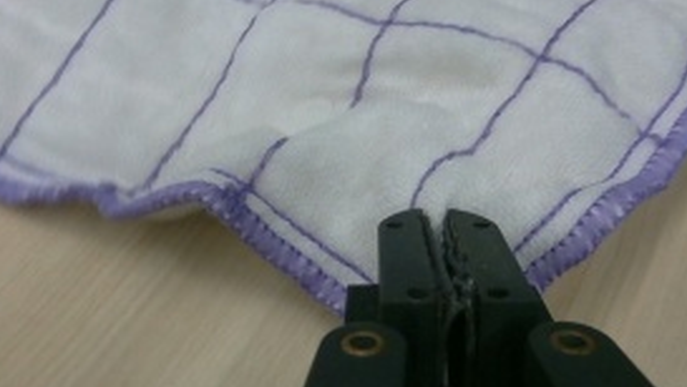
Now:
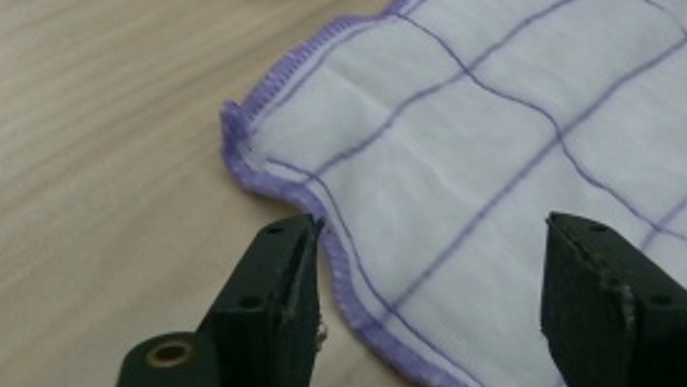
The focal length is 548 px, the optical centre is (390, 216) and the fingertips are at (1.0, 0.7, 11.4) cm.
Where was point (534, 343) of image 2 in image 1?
[116, 135]
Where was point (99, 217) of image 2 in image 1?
out of view
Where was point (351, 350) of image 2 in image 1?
out of view
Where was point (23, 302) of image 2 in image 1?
out of view
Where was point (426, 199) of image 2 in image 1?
[23, 48]
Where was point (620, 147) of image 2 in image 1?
out of view
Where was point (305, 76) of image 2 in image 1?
out of view
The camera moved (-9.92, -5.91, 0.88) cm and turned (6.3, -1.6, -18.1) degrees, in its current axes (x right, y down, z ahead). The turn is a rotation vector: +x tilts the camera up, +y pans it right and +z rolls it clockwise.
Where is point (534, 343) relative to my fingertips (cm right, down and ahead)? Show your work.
In image 1: (116, 135)
Lens distortion: small
Without the rotation = (116, 135) rotated by (-6.3, 1.6, 18.1) degrees = (167, 120)
Parallax in x = 167 − 534 = -367 px
Pixels from centre = 167 − 390 = -223 px
Depth = (focal length × move right − pixels from centre × move ahead) ÷ parallax = (548 × (-9.92) − (-223) × 0.88) ÷ (-367) = (-5436.16 − (-196.24)) ÷ (-367) = -5239.92 ÷ (-367) = 14.3 cm
Right of the camera = (x − centre x) × depth ÷ focal length = (534 − 390) × 14.3 ÷ 548 = 3.8 cm
Down from the camera = (y − centre y) × depth ÷ focal length = (343 − 216) × 14.3 ÷ 548 = 3.3 cm
From the fingertips = (right, down, depth) − fingertips = (3.8, 3.3, 14.3) − (1.0, 0.7, 11.4) = (2.8, 2.6, 2.9) cm
Would the fingertips close on that exact spot? no
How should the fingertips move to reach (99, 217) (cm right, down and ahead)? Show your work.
In image 1: out of view, so can't triangulate
Depth ≈ 14.9 cm
Right of the camera = (x − centre x) × depth ÷ focal length = (99 − 390) × 14.9 ÷ 548 = -7.9 cm
Down from the camera = (y − centre y) × depth ÷ focal length = (217 − 216) × 14.9 ÷ 548 = 0.0 cm
From the fingertips = (right, down, depth) − fingertips = (-7.9, 0.0, 14.9) − (1.0, 0.7, 11.4) = (-8.9, -0.7, 3.5) cm
Would the fingertips close on that exact spot? no
